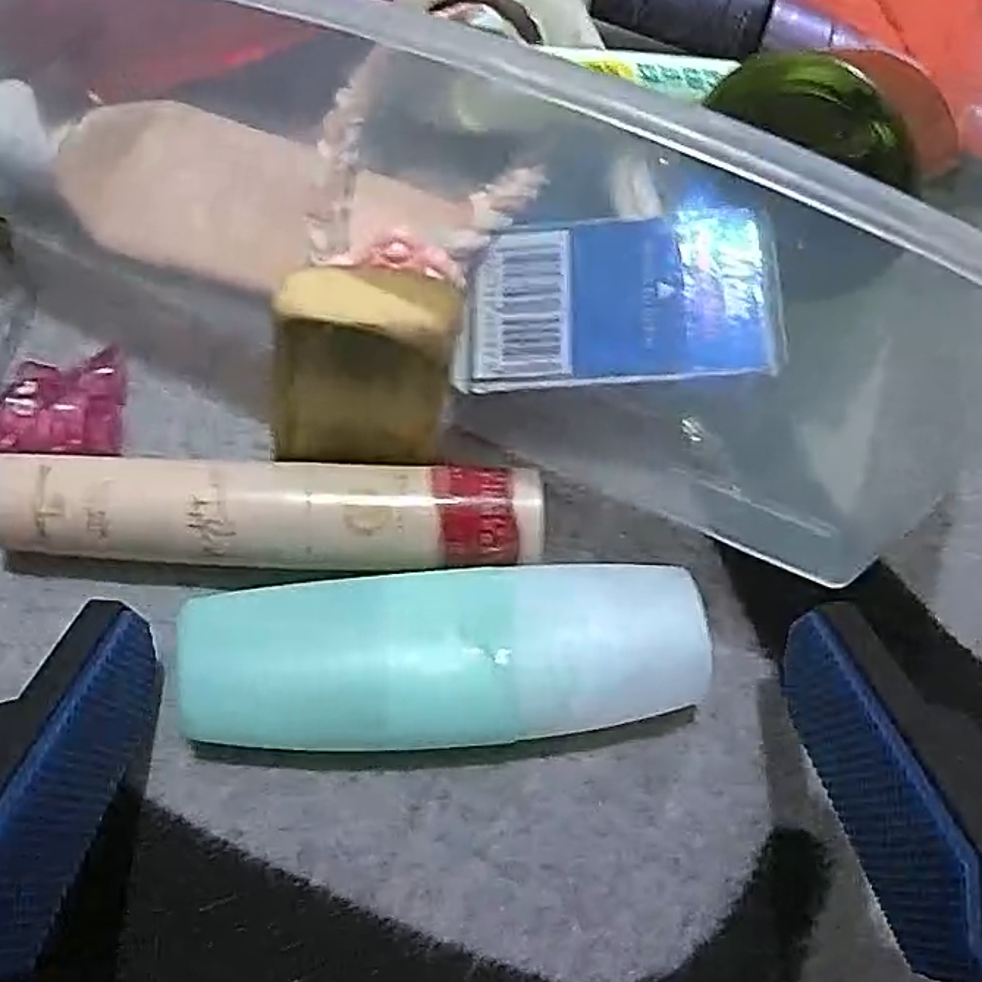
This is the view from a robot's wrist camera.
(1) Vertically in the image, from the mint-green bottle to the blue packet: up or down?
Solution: up
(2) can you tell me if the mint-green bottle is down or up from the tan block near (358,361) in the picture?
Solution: down
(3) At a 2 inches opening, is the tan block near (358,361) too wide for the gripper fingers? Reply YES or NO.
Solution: NO
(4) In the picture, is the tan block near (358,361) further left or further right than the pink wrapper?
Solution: right
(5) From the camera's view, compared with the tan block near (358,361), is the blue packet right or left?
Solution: right
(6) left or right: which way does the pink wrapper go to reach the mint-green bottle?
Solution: right
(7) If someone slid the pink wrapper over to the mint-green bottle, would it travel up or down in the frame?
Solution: down
